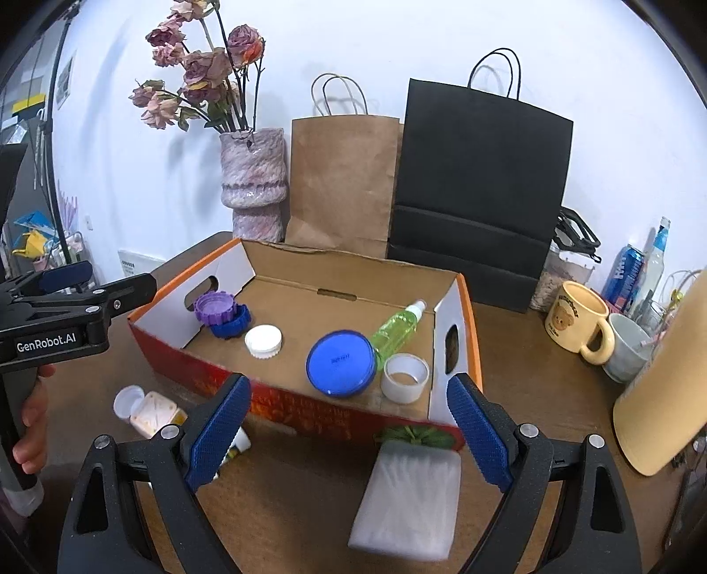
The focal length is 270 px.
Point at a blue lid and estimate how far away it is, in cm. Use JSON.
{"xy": [342, 359], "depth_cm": 24.6}
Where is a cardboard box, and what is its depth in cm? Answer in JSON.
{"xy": [313, 293], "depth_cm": 39.2}
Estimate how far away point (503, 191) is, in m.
0.317
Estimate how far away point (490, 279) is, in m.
0.384
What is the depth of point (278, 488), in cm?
16.6
